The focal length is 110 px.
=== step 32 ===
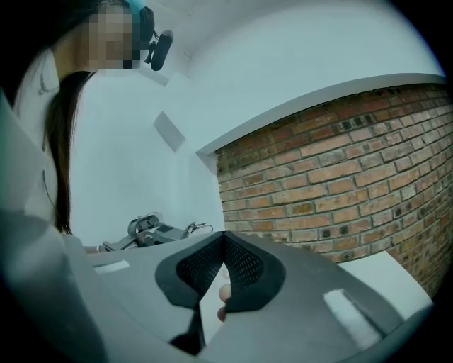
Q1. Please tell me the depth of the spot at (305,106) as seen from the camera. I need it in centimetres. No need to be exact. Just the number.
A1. 38

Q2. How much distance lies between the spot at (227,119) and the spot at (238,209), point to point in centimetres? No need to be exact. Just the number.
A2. 48

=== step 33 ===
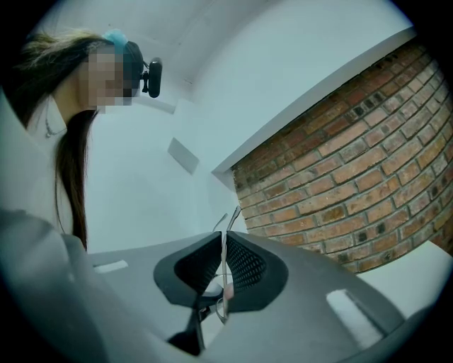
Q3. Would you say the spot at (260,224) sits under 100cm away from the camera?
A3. Yep.

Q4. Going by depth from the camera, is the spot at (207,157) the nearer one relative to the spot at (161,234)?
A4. Nope.

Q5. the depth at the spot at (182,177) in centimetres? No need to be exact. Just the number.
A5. 66

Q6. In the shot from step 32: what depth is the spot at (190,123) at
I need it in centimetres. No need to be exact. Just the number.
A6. 64

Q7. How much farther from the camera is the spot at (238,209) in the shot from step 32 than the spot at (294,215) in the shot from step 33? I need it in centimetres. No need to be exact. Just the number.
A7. 18

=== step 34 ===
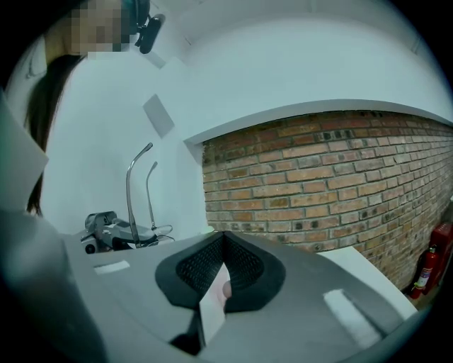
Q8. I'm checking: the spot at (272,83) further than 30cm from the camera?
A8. Yep.

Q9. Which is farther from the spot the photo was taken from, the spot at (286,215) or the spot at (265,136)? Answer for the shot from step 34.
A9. spot at (265,136)

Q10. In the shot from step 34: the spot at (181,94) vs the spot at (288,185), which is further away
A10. spot at (181,94)

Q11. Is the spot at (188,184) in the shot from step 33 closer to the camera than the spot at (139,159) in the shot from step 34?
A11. Nope.

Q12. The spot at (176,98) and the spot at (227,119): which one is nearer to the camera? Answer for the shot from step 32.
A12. spot at (227,119)

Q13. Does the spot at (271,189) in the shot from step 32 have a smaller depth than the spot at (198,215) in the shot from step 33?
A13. Yep.

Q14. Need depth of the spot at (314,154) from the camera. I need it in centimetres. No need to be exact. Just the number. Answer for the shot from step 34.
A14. 45

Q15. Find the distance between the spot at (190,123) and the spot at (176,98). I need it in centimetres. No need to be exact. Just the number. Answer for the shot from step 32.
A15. 28

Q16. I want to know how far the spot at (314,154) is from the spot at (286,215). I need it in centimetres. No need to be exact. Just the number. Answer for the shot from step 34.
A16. 35

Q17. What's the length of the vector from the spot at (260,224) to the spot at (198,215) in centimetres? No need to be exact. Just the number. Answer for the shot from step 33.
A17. 35

